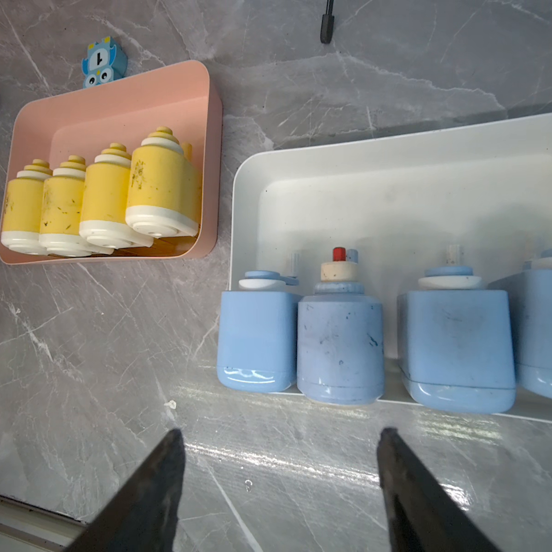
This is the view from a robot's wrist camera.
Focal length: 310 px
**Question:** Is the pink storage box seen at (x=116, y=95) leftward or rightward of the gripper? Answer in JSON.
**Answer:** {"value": "left"}

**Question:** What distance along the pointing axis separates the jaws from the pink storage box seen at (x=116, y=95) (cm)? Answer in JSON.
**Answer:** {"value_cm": 33.5}

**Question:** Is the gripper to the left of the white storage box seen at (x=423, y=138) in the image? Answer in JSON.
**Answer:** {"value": true}

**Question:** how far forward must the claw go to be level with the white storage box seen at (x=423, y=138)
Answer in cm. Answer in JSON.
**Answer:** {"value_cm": 19.0}

